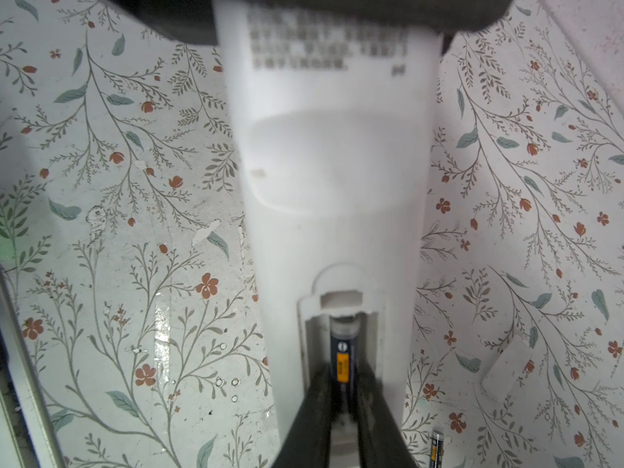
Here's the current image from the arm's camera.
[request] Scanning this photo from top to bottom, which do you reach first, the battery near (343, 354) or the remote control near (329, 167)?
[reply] the remote control
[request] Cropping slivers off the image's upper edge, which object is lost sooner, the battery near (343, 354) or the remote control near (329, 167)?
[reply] the remote control
